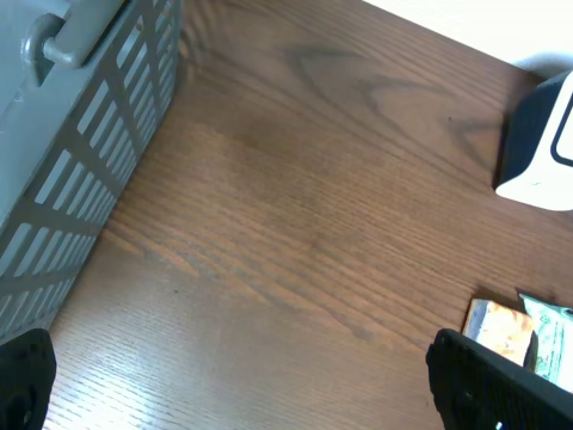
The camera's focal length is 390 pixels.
> How far from the tips of my gripper is the grey slotted basket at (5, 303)? A rough figure will do.
Approximately 147 millimeters.
